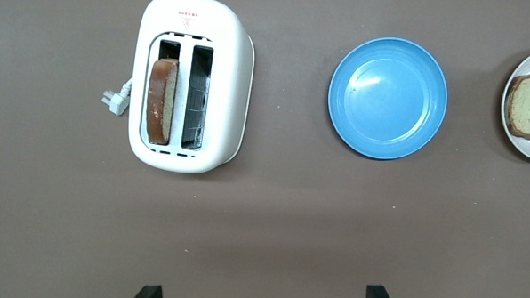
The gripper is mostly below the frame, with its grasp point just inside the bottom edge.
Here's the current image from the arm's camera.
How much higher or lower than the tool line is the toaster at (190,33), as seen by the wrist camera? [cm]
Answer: 19.7 cm up
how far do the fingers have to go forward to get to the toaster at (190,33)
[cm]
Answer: 27.5 cm
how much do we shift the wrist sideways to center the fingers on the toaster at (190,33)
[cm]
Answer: 10.9 cm to the left
